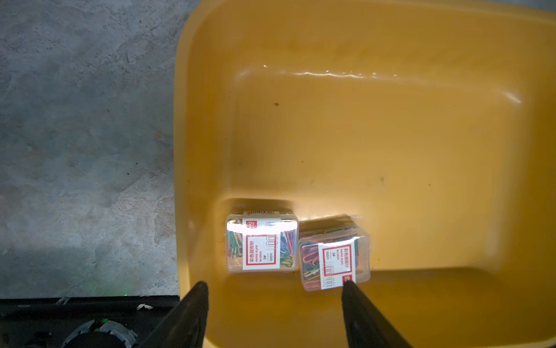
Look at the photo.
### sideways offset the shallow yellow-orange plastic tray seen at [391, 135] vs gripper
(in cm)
12.2cm right

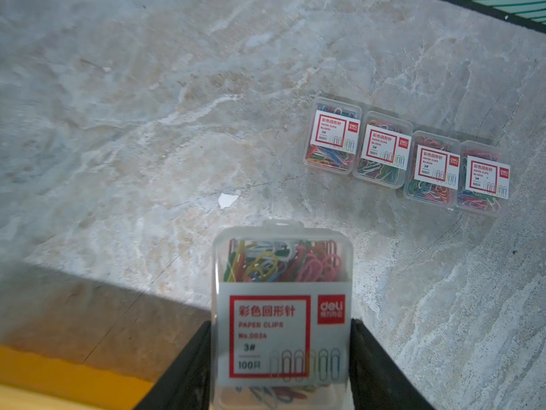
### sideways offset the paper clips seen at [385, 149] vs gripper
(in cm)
10.9cm right

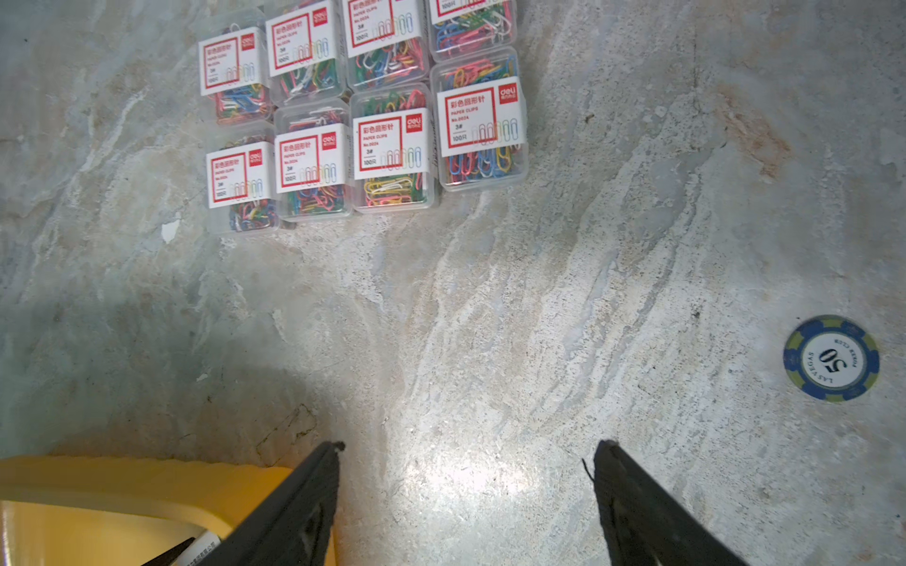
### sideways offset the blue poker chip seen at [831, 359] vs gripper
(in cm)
19.4cm right

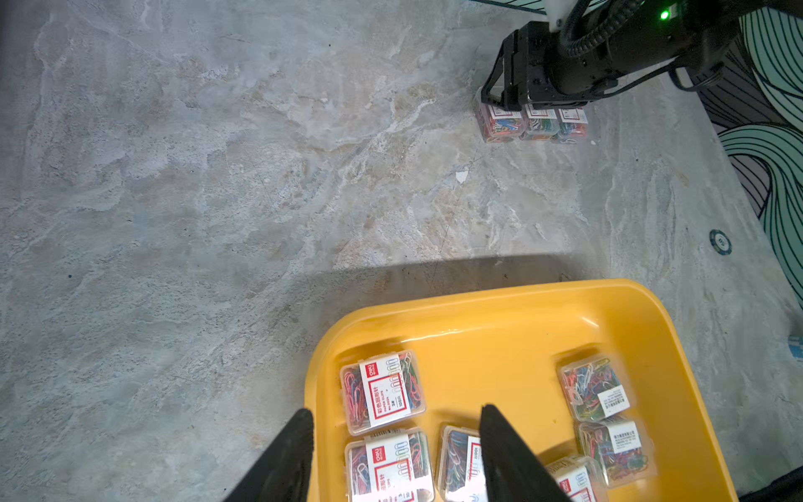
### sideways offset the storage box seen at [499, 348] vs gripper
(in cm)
10.9cm right

